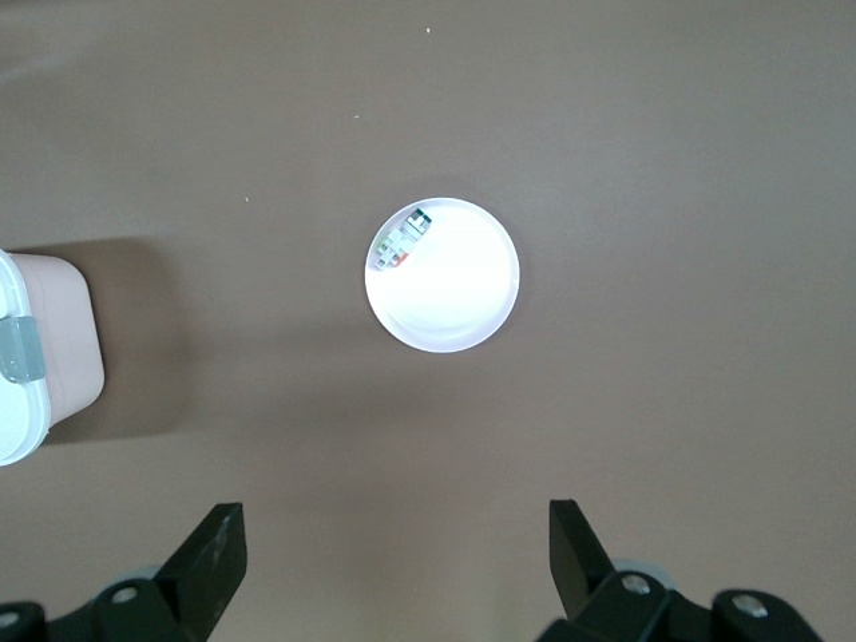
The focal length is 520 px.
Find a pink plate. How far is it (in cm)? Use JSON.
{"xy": [450, 288], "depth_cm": 63.1}
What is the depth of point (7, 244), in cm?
65.3
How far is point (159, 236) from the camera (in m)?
0.645
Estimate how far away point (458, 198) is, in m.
0.624
